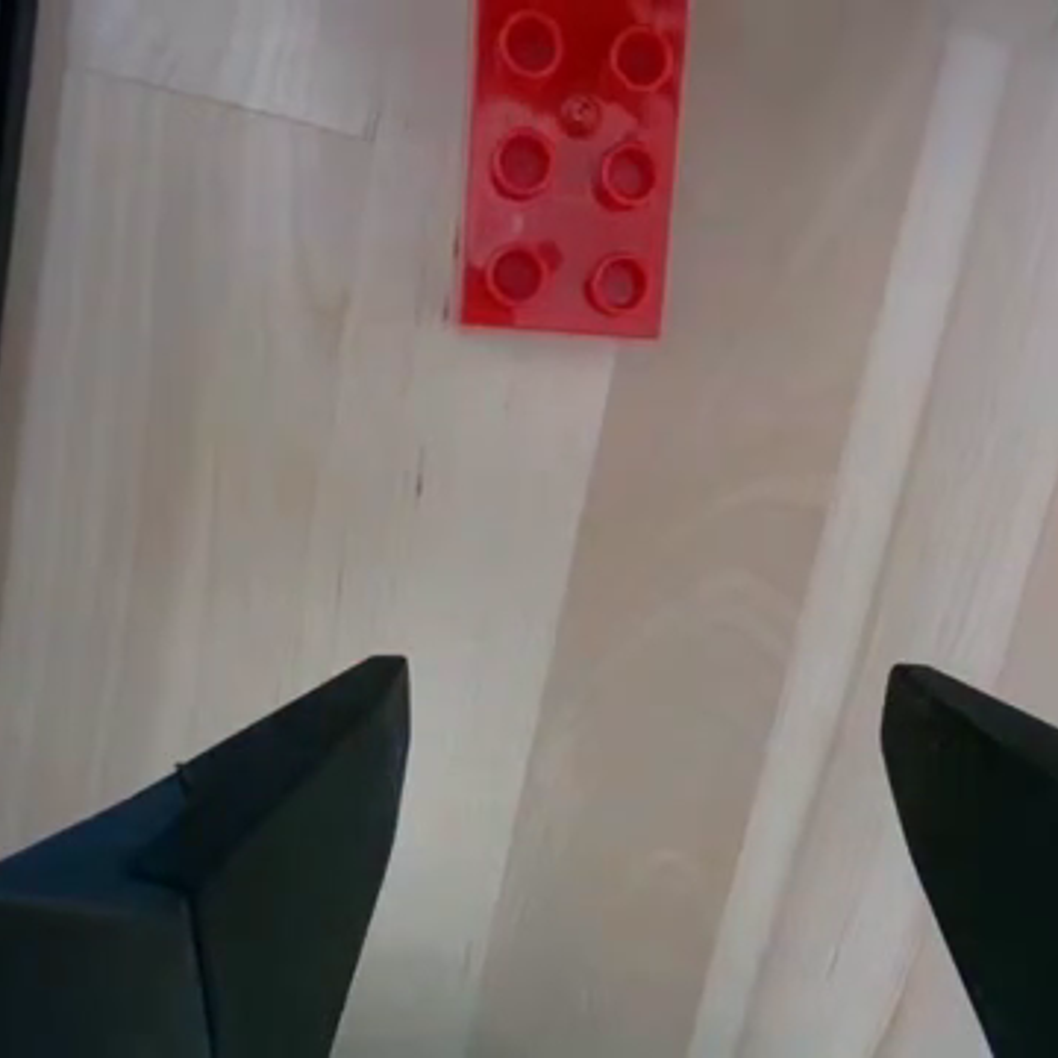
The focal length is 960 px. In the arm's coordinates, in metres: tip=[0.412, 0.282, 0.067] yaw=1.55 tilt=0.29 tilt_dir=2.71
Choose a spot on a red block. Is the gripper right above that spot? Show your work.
Red block: at (571, 163)
Where the gripper would land: (577, 612)
Gap right in the image ≈ -0.005 m
Gap up in the image ≈ 0.073 m
Image right, in the arm's axes = (cos(yaw), sin(yaw)) = (cos(1.55), sin(1.55)) = (0.021, 1.000)
Image up, in the arm's axes = (-sin(yaw), cos(yaw)) = (-1.000, 0.021)
Move = gap right * image right + gap up * image up = -0.005 * (0.021, 1.000) + 0.073 * (-1.000, 0.021) = (-0.073, -0.003) m
Target = tip + move = (0.412, 0.282) + (-0.073, -0.003) = (0.339, 0.279) m
Length of the move = sqrt((-0.073)^2 + (-0.003)^2) = 0.073 m
Lined up (within 0.02 m)? 0.073 >= 0.02, so no
